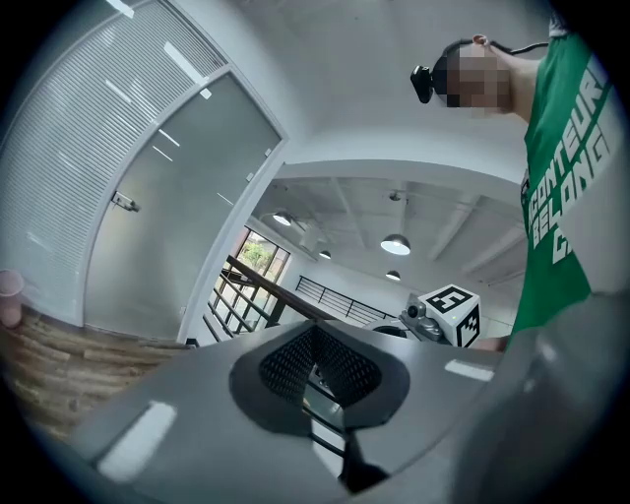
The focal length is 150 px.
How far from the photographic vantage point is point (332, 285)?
21.990ft

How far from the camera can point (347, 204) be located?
3.90m

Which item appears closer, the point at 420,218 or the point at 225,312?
the point at 420,218

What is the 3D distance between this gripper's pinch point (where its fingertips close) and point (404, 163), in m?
1.28

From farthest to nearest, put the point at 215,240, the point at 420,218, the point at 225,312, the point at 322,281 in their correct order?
the point at 322,281 > the point at 225,312 > the point at 420,218 > the point at 215,240

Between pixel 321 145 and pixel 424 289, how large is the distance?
636.0 centimetres

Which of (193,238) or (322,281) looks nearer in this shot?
(193,238)

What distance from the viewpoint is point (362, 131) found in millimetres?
1290

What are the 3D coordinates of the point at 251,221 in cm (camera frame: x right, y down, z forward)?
(-220.8, -92.7, 486.7)

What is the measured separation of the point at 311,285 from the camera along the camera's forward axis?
7069mm

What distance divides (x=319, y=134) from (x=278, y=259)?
5.64 metres

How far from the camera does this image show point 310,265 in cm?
737.2

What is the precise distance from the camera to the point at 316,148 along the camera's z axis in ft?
4.73

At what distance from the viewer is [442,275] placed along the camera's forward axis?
4.98 meters

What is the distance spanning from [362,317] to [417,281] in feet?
9.07

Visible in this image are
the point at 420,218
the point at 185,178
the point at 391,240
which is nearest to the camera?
the point at 185,178

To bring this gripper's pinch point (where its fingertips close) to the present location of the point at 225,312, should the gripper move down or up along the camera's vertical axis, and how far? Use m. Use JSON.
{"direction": "down", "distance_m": 2.493}

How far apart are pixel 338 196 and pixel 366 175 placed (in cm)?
284.2

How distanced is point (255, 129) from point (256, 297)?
6.28 m

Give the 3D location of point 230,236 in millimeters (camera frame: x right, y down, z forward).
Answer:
(-755, -107, 1222)

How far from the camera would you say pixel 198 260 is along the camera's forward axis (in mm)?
1071

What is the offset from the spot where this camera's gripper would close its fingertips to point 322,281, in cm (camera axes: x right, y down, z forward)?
(32.0, 147.7, 681.4)

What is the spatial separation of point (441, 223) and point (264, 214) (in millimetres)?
5328

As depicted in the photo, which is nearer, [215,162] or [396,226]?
[215,162]

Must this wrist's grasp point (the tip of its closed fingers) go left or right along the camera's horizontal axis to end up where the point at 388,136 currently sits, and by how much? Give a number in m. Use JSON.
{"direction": "right", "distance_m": 0.673}

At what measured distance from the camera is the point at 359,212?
431.1cm

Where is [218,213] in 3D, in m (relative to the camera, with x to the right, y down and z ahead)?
(-0.831, -0.305, 1.121)
